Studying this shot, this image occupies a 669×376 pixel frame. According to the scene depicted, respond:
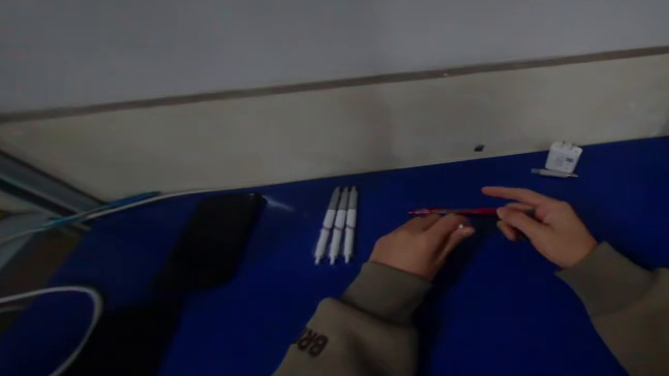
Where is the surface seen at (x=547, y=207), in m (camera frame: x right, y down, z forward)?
(0.204, 0.029, 0.291)

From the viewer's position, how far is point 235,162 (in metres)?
0.559

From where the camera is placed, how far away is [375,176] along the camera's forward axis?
549mm

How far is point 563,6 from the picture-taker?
0.290 m

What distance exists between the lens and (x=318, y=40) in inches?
15.03

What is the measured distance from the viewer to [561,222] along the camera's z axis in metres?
0.280

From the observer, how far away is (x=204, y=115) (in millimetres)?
525

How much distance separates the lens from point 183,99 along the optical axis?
0.465 m

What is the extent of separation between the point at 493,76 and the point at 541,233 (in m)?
0.245

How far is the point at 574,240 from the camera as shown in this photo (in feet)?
0.886

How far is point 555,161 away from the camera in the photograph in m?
0.396

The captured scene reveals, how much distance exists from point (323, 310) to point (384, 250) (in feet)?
0.269

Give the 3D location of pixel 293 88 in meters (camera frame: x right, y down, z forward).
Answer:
(-0.045, -0.151, 0.415)

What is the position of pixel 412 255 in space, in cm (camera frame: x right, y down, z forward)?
(7.0, 8.5, 31.8)
